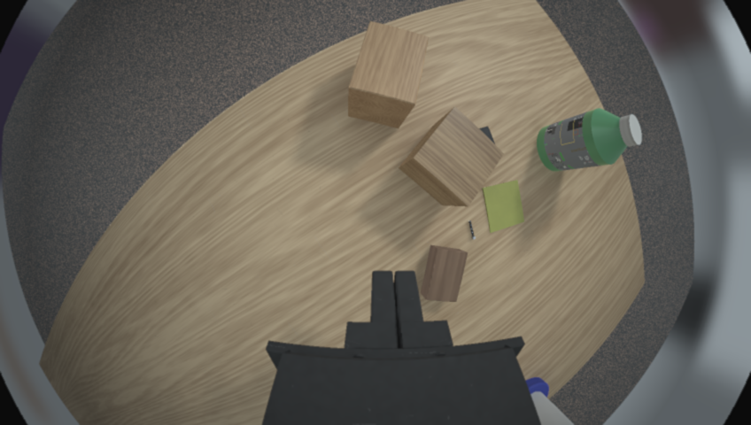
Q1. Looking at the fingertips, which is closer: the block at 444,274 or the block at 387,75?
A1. the block at 444,274

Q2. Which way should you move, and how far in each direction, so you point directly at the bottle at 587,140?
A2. right: 20.2 cm and up: 9.2 cm

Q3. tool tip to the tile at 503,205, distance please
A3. 17.8 cm

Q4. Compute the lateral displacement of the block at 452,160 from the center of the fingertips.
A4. right: 5.0 cm

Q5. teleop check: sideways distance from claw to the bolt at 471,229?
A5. right: 9.1 cm

